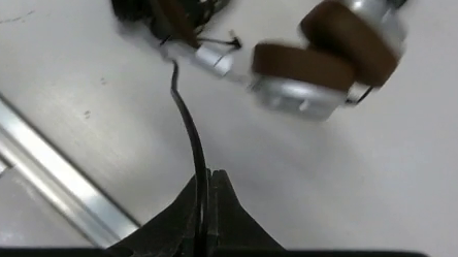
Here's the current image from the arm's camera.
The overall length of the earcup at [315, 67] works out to 2.9 in.
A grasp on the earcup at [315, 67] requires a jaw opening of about 0.9 in.
